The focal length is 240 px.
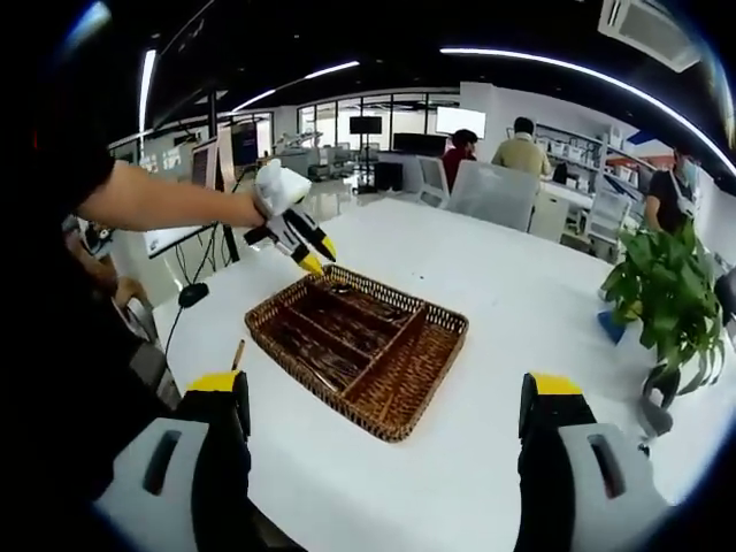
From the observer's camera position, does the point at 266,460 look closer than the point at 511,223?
Yes

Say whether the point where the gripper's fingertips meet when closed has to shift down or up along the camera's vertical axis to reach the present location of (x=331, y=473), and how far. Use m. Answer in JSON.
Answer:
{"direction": "down", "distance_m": 0.206}

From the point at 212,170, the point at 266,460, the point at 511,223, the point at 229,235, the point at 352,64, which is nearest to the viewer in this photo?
the point at 266,460

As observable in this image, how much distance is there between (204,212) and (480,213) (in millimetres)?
1225

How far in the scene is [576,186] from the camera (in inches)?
139.75

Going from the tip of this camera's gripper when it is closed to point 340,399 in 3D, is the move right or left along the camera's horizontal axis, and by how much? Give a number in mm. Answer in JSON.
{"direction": "left", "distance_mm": 64}

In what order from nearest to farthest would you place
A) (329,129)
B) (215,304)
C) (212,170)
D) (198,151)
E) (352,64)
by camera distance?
(215,304), (212,170), (198,151), (352,64), (329,129)

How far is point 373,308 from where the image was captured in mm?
507

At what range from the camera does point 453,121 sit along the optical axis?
2.550 meters

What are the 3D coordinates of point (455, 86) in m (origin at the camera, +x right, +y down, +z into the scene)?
(1.776, -4.290, 4.364)

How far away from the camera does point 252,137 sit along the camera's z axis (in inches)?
212.70

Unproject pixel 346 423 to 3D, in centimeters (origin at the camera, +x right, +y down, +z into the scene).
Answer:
(-4.9, 22.4, 29.4)

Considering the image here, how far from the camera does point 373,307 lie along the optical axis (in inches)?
20.07

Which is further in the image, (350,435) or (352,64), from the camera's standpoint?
(352,64)

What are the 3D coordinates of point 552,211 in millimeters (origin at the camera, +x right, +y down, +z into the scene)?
(1930, -642, 2181)

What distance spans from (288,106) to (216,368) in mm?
7503

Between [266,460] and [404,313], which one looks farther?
[404,313]

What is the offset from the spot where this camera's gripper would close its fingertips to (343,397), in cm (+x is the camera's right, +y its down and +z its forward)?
(-6.2, 11.9, 16.4)

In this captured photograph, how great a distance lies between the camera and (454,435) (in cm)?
27.6

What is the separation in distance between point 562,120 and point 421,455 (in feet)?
18.587

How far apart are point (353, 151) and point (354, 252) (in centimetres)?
568.6

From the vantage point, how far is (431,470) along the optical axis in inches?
9.00

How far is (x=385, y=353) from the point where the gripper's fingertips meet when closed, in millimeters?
255

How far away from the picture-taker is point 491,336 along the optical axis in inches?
18.18

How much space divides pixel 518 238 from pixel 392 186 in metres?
3.995

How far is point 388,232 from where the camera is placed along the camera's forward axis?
0.907 metres

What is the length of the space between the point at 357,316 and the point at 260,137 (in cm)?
723.5
